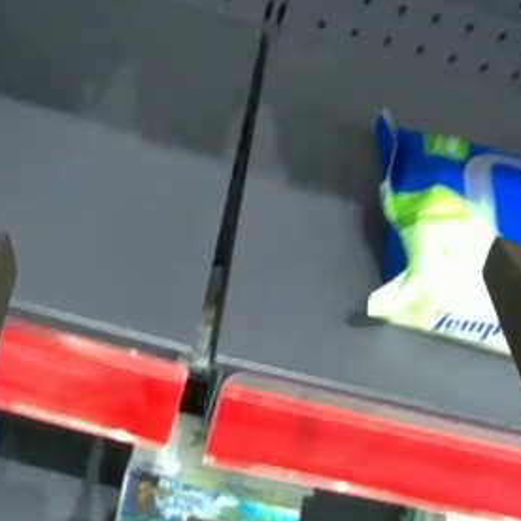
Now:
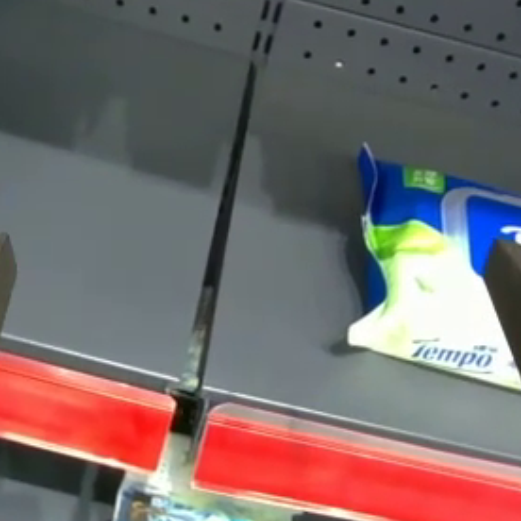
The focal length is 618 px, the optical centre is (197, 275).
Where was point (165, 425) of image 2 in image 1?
[175, 398]
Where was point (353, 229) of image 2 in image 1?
[371, 198]
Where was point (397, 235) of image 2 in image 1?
[419, 202]
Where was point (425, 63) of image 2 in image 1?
[444, 32]
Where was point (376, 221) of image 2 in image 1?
[396, 189]
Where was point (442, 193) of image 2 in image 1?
[465, 160]
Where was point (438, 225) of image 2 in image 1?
[462, 192]
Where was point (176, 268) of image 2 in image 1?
[187, 237]
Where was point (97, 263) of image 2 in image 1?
[105, 230]
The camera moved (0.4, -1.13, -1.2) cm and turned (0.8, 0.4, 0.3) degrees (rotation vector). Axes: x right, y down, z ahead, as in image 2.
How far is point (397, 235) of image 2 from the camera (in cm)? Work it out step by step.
Match in image 1: (419, 202)
Lens distortion: small
With the camera's turn undone = (419, 202) rotated by (-0.8, -0.4, -0.3) degrees = (413, 210)
Shift in y = 210 - 235 = -25 px
Pixels from centre = 210 - 275 = -65 px
Depth = (focal length × move down - pixels from centre × move ahead) / shift = (618 × (-1.13) - (-65) × (-1.2)) / (-25) = (-698.34 - 78) / (-25) = -776.34 / (-25) = 31.1 cm
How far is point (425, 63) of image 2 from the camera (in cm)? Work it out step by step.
Match in image 1: (444, 32)
Lens distortion: small
With the camera's turn undone = (444, 32) rotated by (-0.8, -0.4, -0.3) degrees = (436, 41)
Shift in y = 41 - 63 = -22 px
Pixels from centre = 41 - 275 = -234 px
Depth = (focal length × move down - pixels from centre × move ahead) / shift = (618 × (-1.13) - (-234) × (-1.2)) / (-22) = (-698.34 - 280.8) / (-22) = -979.14 / (-22) = 44.5 cm
